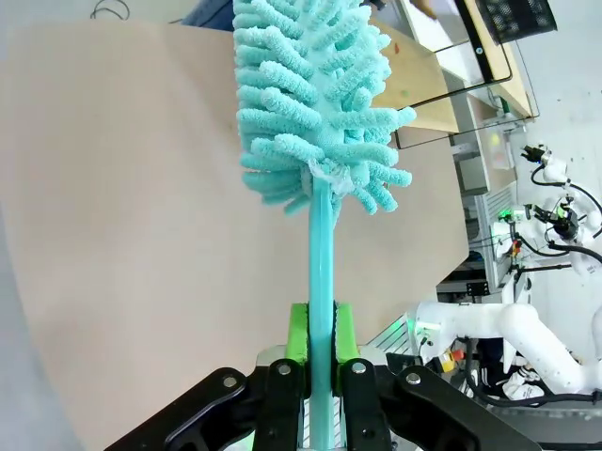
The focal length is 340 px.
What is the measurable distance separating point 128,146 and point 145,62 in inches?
4.85

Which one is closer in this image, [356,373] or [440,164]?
[356,373]

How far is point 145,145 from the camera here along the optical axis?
1.253 ft

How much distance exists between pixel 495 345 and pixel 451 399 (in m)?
2.478

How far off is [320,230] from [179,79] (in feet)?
1.303

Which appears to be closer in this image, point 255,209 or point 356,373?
point 356,373

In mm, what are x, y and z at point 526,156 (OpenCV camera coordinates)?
(1446, -480, 1830)

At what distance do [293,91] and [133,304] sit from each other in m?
0.333

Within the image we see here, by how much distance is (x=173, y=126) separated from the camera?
0.410m

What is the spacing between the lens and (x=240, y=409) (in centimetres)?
9.4

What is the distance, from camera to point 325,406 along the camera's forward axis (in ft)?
0.394

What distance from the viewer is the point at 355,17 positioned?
12.1 centimetres

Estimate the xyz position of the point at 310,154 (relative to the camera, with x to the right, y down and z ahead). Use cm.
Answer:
(0.3, -2.7, 11.9)

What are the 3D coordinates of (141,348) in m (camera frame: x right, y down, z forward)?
(-0.189, 0.138, 0.355)

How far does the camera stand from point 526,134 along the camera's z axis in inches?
107.71

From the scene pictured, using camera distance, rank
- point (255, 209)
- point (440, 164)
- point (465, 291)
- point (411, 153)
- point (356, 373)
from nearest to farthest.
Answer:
point (356, 373) < point (255, 209) < point (411, 153) < point (440, 164) < point (465, 291)

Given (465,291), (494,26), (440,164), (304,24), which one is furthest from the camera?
(465,291)

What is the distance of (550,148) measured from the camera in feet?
8.637

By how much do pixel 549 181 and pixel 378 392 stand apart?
6.903ft

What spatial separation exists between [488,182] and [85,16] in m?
2.259

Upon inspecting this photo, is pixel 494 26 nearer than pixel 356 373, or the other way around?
pixel 356 373

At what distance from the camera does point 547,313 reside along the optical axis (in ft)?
9.663

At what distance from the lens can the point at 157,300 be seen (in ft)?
1.240
